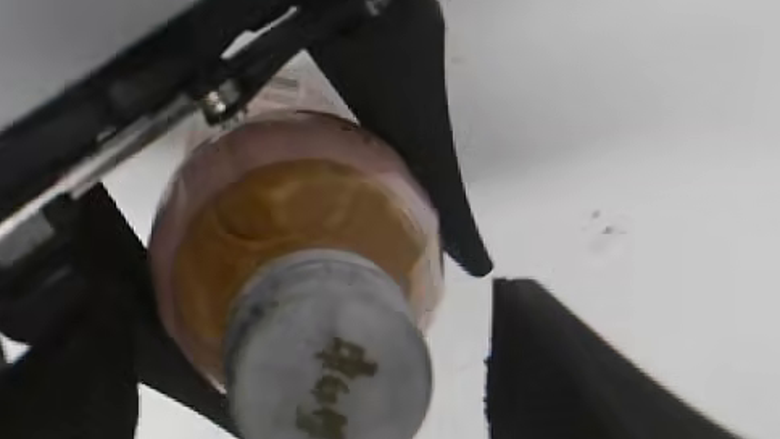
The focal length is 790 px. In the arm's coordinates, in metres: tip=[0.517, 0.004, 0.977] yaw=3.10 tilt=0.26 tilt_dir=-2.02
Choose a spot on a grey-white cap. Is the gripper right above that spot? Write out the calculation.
Grey-white cap: at (326, 386)
Where the gripper would land: (318, 344)
Error right in the picture ≈ -0.001 m
Error up in the picture ≈ 0.000 m
Picture right, in the arm's axes = (cos(yaw), sin(yaw)) = (cos(3.10), sin(3.10)) = (-0.999, 0.042)
Picture up, in the arm's axes = (-sin(yaw), cos(yaw)) = (-0.042, -0.999)
Move = error right × picture right + error up × picture up = -0.001 × (-0.999, 0.042) + 0.000 × (-0.042, -0.999) = (0.001, 0.000) m
Target = tip + move = (0.517, 0.004) + (0.001, 0.000) = (0.518, 0.004) m
Length of the move = √(0.001² + 0.000²) = 0.001 m
Lined up (within 0.02 m)? 0.001 < 0.02, so yes
